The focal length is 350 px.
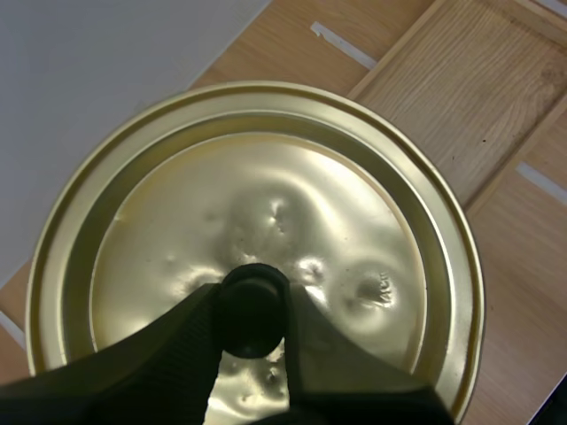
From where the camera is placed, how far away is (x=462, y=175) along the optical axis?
338mm

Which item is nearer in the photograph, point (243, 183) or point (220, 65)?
point (243, 183)

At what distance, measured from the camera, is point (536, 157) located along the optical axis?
33.3 cm

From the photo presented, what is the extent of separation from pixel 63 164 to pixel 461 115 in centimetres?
39.1

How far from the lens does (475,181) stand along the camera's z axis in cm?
33.4

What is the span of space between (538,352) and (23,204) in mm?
478

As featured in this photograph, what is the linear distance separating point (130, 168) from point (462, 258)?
13.8 cm

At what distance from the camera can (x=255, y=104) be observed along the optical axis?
0.139 metres

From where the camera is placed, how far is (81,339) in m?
0.140

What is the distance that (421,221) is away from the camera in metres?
0.140

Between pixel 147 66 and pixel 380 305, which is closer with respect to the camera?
pixel 380 305

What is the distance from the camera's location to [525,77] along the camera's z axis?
1.150 ft

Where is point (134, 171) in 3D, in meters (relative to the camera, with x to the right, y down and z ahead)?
(-0.064, -0.015, 0.143)

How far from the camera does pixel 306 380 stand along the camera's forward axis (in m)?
0.061

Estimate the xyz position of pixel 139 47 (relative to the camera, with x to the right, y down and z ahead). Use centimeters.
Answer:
(-14.5, -15.7, 33.6)

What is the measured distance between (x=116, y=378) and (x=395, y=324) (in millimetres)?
110

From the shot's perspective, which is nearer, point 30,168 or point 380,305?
point 380,305

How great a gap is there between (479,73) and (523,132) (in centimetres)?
7.6

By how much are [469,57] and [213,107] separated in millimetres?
338

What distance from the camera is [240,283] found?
4.54 inches

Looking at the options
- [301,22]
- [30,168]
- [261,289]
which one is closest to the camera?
[261,289]

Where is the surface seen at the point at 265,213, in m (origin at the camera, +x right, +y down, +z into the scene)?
(-0.009, 0.003, 0.146)

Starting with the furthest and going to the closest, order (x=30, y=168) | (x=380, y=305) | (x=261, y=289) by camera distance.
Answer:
(x=30, y=168) → (x=380, y=305) → (x=261, y=289)
